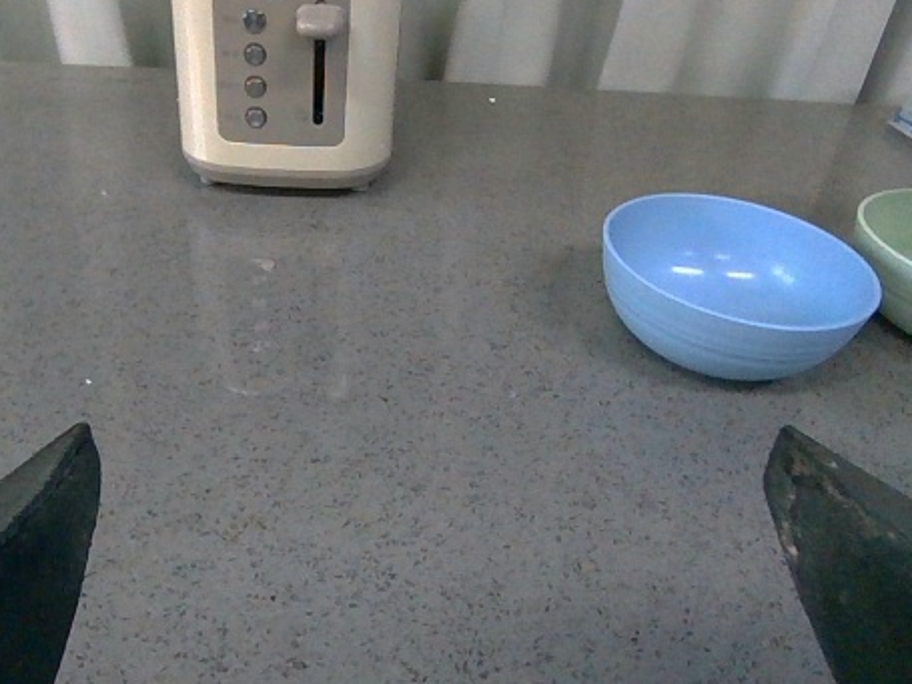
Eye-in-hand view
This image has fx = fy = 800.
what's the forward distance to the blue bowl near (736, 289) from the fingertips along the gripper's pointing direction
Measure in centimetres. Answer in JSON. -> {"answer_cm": 31.1}
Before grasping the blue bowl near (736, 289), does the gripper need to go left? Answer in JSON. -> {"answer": false}
